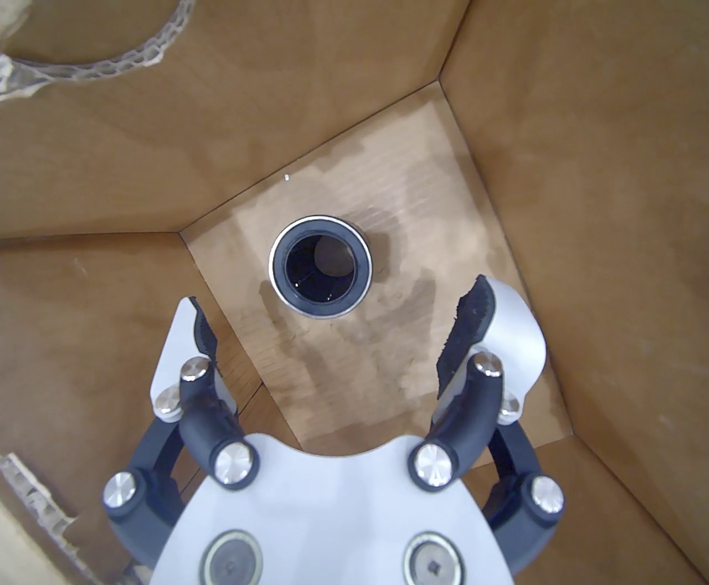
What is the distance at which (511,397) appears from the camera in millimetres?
75

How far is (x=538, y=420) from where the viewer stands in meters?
0.20

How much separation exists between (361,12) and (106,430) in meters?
0.19

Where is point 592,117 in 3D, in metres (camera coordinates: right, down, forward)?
(0.080, -0.053, 0.076)

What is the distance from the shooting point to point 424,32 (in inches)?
4.25

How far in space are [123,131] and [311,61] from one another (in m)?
0.07

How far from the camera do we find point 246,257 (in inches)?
7.91

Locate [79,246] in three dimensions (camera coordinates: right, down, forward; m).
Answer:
(-0.137, -0.018, 0.129)

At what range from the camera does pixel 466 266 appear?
0.602 ft

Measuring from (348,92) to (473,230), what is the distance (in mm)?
117

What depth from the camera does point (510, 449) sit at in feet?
0.22

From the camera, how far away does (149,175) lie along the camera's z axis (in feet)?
0.38

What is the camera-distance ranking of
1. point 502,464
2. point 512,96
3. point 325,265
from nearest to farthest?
point 502,464
point 512,96
point 325,265

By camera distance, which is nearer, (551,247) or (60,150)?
(60,150)

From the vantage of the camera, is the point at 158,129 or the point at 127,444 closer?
the point at 158,129

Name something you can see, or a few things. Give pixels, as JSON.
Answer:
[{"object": "black inner ring", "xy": [320, 267]}]

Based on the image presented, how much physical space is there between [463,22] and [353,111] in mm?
67

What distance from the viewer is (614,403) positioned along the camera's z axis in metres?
0.13
